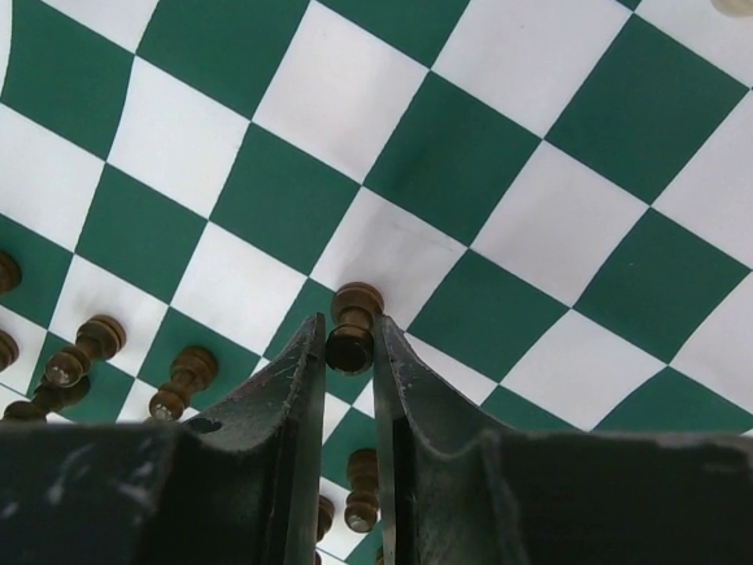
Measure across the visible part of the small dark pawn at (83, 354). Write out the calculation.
True size ≈ 2.8 cm
Edges: (54, 384), (116, 322)
Apparent size = √((116 - 54)² + (384 - 322)²) = 88 px
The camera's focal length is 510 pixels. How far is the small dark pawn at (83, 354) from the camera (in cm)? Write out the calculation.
Distance from the camera = focal length × true size / apparent size = 510 × 2.8 / 88 = 16.2 cm
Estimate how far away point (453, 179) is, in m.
0.148
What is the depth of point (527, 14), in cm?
13.0
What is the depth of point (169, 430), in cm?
3.4
